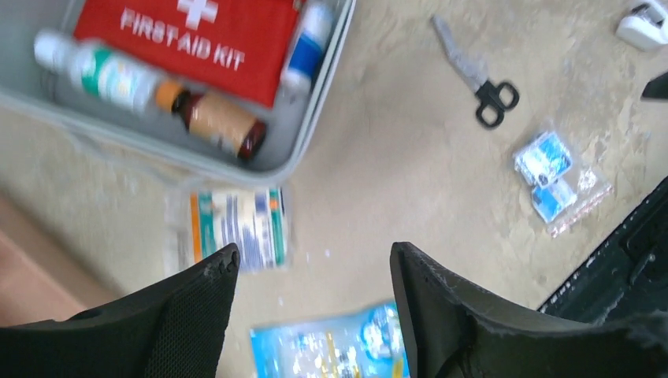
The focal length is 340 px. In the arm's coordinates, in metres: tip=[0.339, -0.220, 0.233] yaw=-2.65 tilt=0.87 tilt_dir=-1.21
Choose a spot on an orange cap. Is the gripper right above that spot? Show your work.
Orange cap: at (170, 88)
Where the gripper would land: (299, 221)
Error right in the image ≈ -0.119 m
Error up in the image ≈ 0.121 m
Image right, in the arm's axes = (cos(yaw), sin(yaw)) = (cos(-2.65), sin(-2.65)) = (-0.882, -0.472)
Image up, in the arm's axes = (-sin(yaw), cos(yaw)) = (0.472, -0.882)
Move = error right × image right + error up × image up = -0.119 × (-0.882, -0.472) + 0.121 × (0.472, -0.882) = (0.162, -0.051) m
Target = tip + move = (0.339, -0.220) + (0.162, -0.051) = (0.501, -0.271) m
Length of the move = √(0.162² + (-0.051)²) = 0.170 m
Lined up (within 0.02 m)? 0.170 ≥ 0.02, so no
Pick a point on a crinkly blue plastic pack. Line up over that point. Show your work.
Crinkly blue plastic pack: at (346, 346)
Where the gripper would land: (299, 221)
Error right in the image ≈ 0.051 m
Error up in the image ≈ -0.134 m
Image right, in the arm's axes = (cos(yaw), sin(yaw)) = (cos(-2.65), sin(-2.65)) = (-0.882, -0.472)
Image up, in the arm's axes = (-sin(yaw), cos(yaw)) = (0.472, -0.882)
Move = error right × image right + error up × image up = 0.051 × (-0.882, -0.472) + (-0.134) × (0.472, -0.882) = (-0.108, 0.094) m
Target = tip + move = (0.339, -0.220) + (-0.108, 0.094) = (0.231, -0.126) m
Length of the move = √((-0.108)² + 0.094²) = 0.143 m
Already lined up (within 0.02 m)? 0.143 ≥ 0.02, so no
